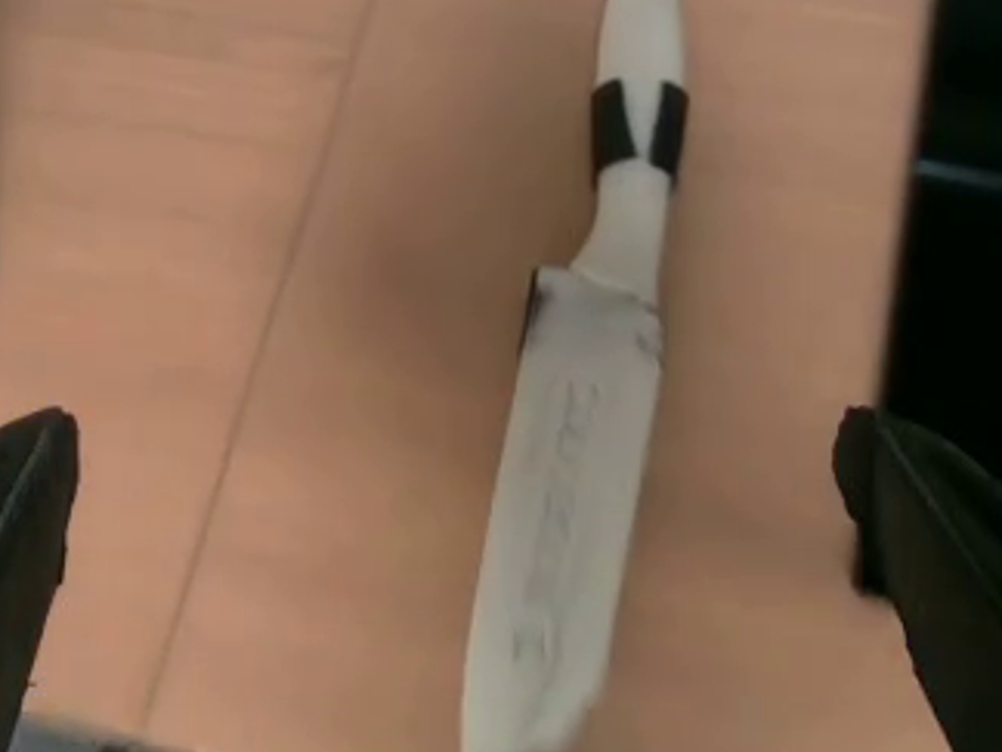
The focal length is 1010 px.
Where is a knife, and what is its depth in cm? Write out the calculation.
Pixel: (579, 462)
Edges: (518, 373), (658, 400)
Apparent size = sqrt((658 - 518)^2 + (400 - 373)^2) = 143 px
Real size: about 4.4 cm
Depth = focal length * real size / apparent size = 1010 * 4.4 / 143 = 31.1 cm
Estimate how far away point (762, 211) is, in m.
0.340
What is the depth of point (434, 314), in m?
0.340
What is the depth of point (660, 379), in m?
0.315
